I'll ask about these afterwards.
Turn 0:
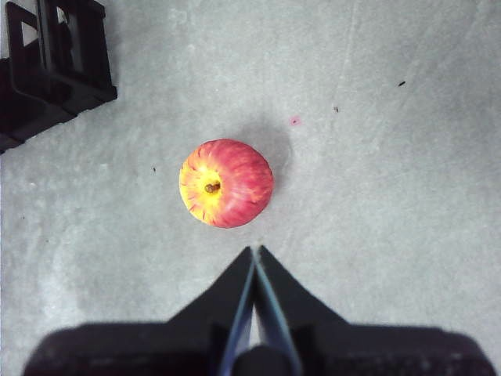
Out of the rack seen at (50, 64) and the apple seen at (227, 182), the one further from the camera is the rack.
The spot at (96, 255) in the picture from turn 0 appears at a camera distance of 40.2cm.
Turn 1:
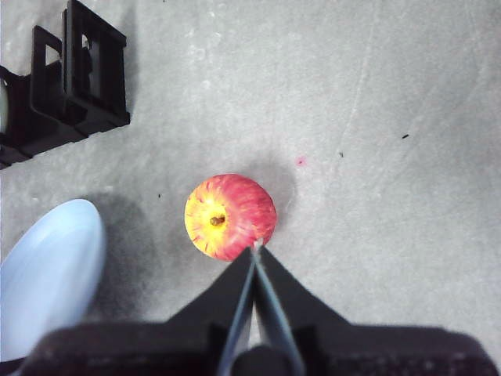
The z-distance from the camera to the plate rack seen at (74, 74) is 35.9cm.
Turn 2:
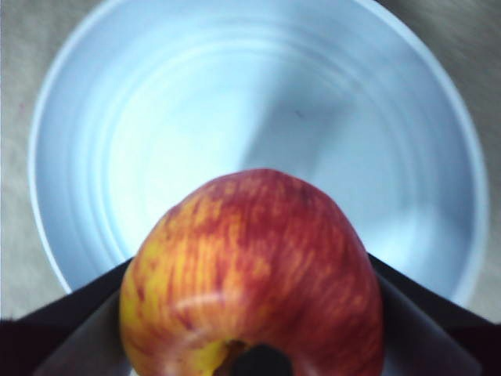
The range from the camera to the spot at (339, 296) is 7.5cm.
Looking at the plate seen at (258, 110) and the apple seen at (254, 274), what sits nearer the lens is the apple.
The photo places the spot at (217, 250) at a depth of 7.5cm.
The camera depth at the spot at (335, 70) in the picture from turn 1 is 32.9cm.
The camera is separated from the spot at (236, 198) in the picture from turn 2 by 8.4cm.
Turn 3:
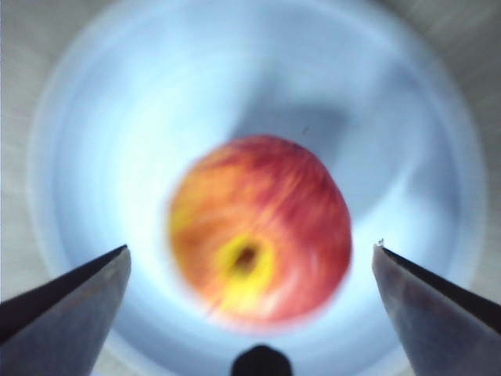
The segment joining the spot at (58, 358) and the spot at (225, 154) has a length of 7.2cm.
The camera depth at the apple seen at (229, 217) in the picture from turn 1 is 27.5cm.
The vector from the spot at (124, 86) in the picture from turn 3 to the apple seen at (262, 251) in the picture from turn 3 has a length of 11.3cm.
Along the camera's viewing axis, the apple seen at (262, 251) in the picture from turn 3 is 11.6cm out.
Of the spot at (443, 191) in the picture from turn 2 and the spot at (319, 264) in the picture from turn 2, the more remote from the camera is the spot at (443, 191) in the picture from turn 2.
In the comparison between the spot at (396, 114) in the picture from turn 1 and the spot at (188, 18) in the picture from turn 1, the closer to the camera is the spot at (396, 114) in the picture from turn 1.
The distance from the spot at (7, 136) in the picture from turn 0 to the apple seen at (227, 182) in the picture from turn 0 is 35.5cm.
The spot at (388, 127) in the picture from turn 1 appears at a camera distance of 30.1cm.
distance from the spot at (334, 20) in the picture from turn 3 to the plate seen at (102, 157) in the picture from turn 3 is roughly 13.2cm
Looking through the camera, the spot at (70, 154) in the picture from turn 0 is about 43.3cm away.
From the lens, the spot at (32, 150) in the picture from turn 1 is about 46.6cm away.
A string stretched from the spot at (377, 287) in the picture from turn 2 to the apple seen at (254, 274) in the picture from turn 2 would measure 3.6cm.
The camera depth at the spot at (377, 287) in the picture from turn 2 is 9.0cm.
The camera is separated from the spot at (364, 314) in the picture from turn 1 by 28.1cm.
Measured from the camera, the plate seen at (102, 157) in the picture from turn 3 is 18.8cm away.
